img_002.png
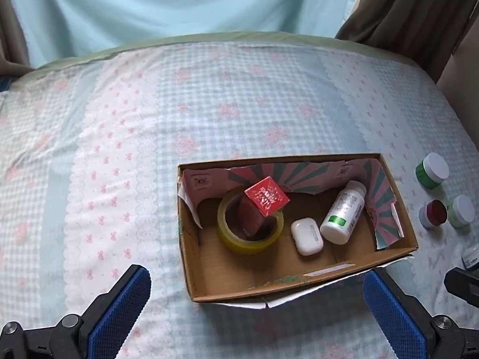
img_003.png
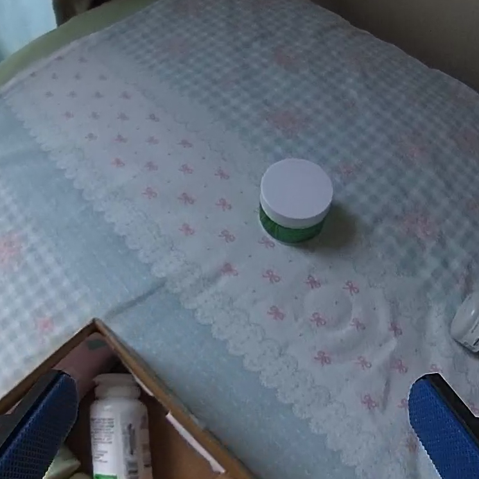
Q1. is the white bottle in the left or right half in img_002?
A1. right

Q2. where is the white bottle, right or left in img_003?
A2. left

